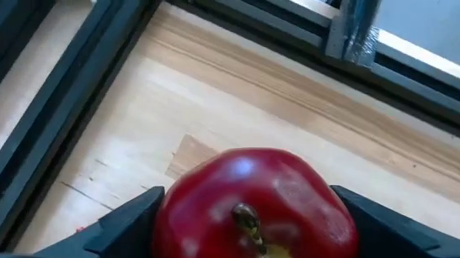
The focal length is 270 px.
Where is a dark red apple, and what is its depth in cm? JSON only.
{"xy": [256, 239], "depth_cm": 7.0}
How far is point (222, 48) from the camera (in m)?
0.16
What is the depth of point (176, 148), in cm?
15.2
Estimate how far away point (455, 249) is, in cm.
6.1
